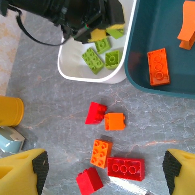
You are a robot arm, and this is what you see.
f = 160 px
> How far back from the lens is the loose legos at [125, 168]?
11.0 in
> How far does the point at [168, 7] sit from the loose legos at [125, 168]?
12.2 in
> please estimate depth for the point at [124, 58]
10.2 in
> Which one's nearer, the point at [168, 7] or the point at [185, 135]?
the point at [185, 135]
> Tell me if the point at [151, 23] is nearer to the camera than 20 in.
yes
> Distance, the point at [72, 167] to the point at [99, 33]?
11.6 in
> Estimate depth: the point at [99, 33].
12.0 in
